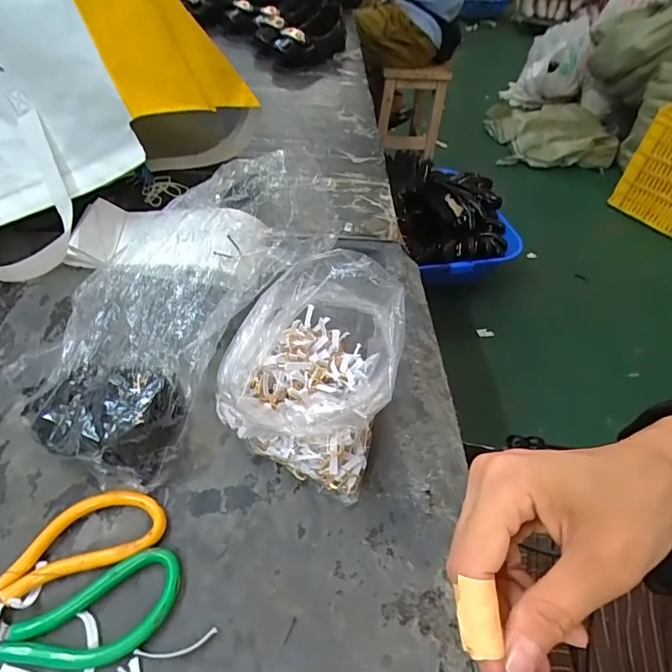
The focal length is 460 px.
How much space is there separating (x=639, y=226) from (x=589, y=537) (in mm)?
2196

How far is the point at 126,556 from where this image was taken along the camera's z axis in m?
0.31

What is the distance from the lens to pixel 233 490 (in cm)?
35.0

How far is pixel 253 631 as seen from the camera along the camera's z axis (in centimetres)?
29.0

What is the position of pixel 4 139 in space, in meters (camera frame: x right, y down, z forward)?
(-0.326, -0.193, 0.449)

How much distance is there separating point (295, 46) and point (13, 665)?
108.2 centimetres

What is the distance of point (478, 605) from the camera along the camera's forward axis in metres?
0.17

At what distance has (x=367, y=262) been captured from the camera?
1.147 ft

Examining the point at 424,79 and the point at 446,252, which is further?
the point at 424,79

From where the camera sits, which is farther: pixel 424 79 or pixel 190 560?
pixel 424 79

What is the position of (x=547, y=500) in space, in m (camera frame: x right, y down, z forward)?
(0.087, 0.067, 0.187)

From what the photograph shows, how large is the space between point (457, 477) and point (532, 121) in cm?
241.6

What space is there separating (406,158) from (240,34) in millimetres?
660

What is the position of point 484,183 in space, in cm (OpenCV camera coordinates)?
(50.3, -51.8, 155.0)

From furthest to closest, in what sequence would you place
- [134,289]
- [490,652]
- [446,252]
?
[446,252] → [134,289] → [490,652]

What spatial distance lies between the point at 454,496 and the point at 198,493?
0.20m

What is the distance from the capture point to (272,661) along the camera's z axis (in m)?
0.28

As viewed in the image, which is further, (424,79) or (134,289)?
(424,79)

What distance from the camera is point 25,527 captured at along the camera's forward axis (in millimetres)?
323

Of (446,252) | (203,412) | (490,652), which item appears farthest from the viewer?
(446,252)

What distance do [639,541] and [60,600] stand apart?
0.33m

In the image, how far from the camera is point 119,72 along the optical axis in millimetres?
433

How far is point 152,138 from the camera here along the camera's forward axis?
2.139 feet
